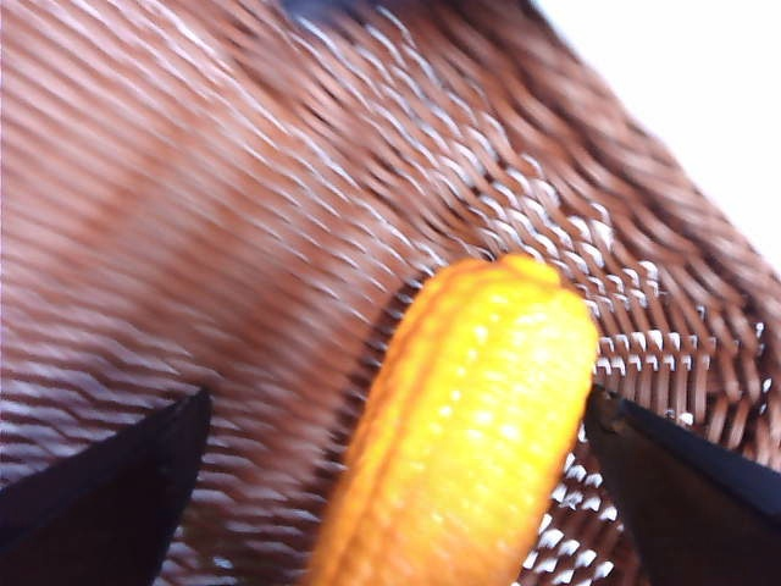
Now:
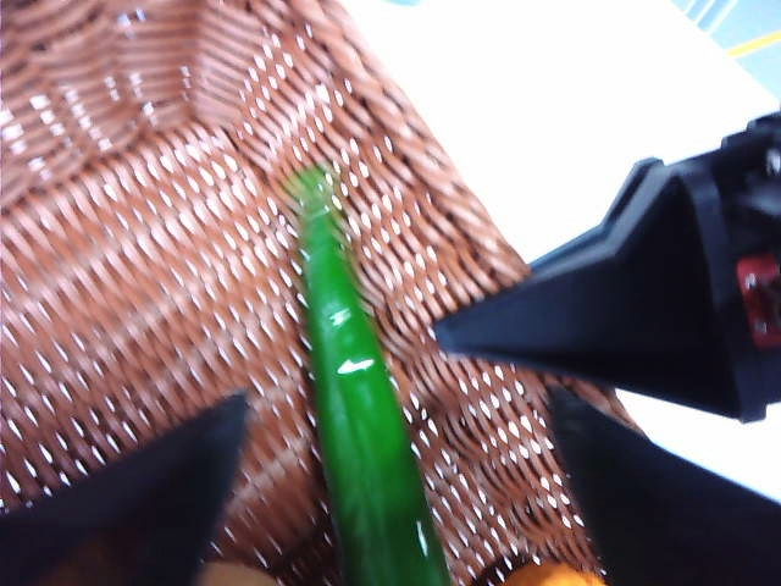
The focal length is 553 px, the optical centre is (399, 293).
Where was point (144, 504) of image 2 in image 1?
on the gripper
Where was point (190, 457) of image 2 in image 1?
on the gripper
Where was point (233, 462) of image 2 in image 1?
on the gripper
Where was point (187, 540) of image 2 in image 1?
on the gripper
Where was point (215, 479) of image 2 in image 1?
on the gripper
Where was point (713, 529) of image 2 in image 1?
on the gripper
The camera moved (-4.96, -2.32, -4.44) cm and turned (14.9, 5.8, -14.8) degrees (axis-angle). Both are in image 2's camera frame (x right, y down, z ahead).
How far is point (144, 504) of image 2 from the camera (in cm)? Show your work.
In image 1: it moves with the camera, so can't triangulate
Depth by eye ≈ 8.3 cm
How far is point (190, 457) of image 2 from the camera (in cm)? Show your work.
In image 1: it moves with the camera, so can't triangulate
Depth by eye ≈ 9.7 cm
